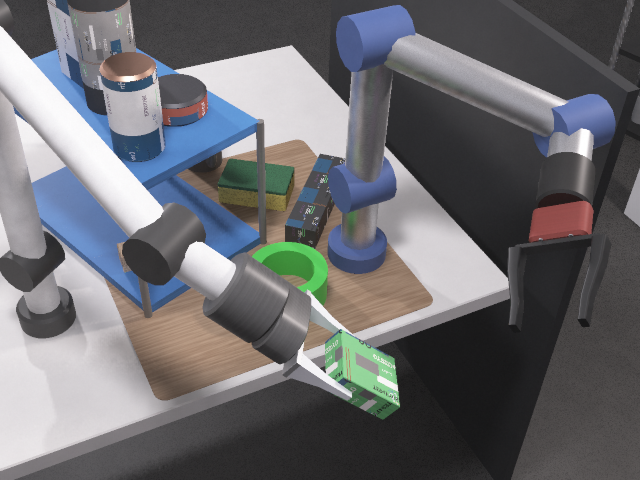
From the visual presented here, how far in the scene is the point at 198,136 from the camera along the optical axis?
1.07m

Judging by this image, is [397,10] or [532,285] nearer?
[397,10]

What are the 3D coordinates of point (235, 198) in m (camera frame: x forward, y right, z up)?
(1.303, -0.135, 0.066)

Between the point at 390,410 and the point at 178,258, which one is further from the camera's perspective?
the point at 390,410

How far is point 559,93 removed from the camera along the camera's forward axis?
1134 mm

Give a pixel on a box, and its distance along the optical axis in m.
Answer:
(312, 204), 1.261 m

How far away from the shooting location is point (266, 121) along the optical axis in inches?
58.95

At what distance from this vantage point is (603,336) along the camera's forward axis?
76.12 inches

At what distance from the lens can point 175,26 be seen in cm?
302.5

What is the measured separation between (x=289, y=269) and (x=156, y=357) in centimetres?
23.4

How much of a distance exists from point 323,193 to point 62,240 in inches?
15.89

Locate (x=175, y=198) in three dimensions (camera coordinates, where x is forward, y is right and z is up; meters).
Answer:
(1.299, -0.230, 0.066)

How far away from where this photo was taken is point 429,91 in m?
1.45

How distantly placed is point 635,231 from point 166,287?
152.0 centimetres

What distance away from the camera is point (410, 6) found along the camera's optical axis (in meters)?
1.43

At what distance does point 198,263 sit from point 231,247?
432mm

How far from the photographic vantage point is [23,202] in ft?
3.15

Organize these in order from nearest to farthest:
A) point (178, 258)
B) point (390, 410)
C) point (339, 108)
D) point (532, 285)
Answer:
point (178, 258) → point (390, 410) → point (532, 285) → point (339, 108)
